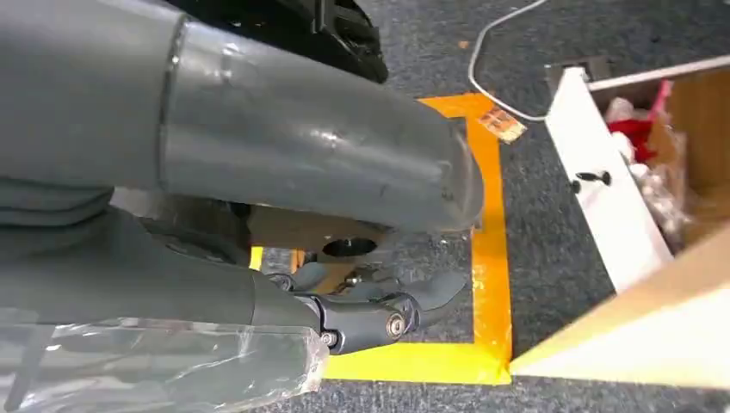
Give the depth of the point at (691, 315) relative to the camera. In centimetres, please. Return JSON.

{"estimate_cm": 13.0}

Depth of the point at (564, 19) from the viewer, in centimetres? Return JSON.

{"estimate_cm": 91.5}

How big is the depth gap between the point at (396, 255) and the point at (680, 154), in centimetres? Return JSON.

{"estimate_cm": 23.4}

